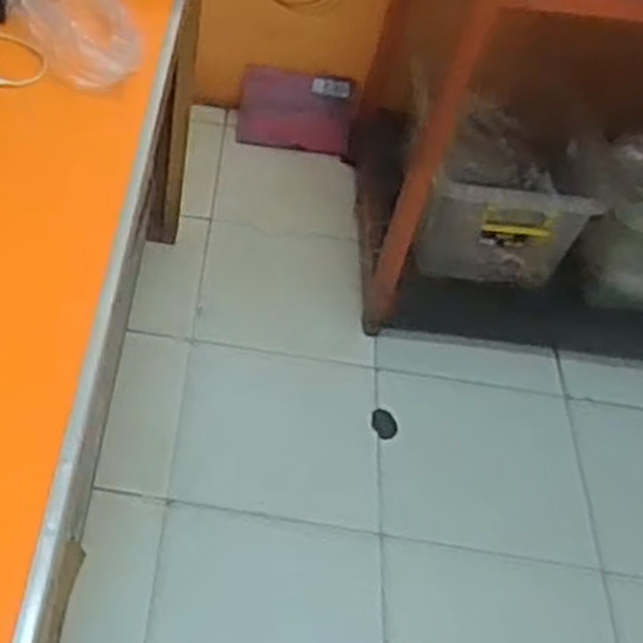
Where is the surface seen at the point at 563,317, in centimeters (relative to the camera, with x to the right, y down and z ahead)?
(53.8, -1.1, 224.3)

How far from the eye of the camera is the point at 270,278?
6.995 ft

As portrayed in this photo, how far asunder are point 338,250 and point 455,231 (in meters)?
0.316

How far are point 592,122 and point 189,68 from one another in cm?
85.3

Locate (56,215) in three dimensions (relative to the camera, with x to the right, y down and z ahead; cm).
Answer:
(-28.2, -11.4, 92.8)

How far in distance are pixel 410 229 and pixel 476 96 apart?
33.6 centimetres

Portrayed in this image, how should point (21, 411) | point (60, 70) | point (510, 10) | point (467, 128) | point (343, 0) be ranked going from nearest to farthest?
point (21, 411) → point (60, 70) → point (510, 10) → point (467, 128) → point (343, 0)

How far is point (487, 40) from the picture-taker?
1711 mm

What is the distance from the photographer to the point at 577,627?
188.6cm

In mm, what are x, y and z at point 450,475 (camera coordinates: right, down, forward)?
(269, 336, 2090)

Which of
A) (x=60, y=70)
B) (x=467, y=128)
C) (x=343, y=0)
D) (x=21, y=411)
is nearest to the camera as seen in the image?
(x=21, y=411)

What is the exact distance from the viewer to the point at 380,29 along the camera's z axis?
226.3 cm

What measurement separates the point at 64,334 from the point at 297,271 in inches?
50.61

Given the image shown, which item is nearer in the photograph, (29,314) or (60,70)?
(29,314)

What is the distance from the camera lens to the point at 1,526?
0.846 metres

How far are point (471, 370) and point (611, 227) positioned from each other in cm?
41.1

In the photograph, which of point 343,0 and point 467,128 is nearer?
point 467,128

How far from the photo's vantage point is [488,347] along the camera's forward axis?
2.153 metres

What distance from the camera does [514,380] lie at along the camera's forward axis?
2.079m

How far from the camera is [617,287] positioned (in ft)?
6.890

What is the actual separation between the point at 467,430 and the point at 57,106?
1.322 meters

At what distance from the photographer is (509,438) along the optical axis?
2.098m
